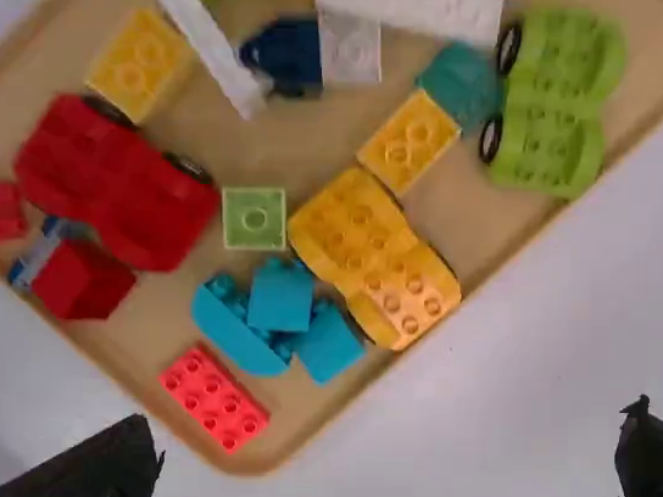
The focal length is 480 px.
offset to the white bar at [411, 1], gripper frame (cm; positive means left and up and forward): -1.2, 8.8, 20.3
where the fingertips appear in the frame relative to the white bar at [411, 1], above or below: below
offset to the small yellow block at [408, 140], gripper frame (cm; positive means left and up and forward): -1.1, 2.2, 18.1
